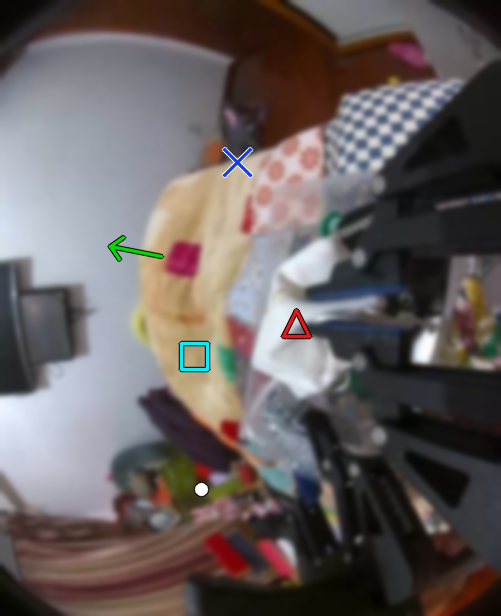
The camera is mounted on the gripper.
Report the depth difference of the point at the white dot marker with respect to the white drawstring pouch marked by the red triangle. around 107.3 centimeters
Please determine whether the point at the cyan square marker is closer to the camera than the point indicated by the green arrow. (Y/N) Y
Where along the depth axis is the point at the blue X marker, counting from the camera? around 47.5 centimeters
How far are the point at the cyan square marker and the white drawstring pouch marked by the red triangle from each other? around 52.4 centimeters
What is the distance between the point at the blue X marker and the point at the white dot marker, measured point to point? around 166.5 centimeters
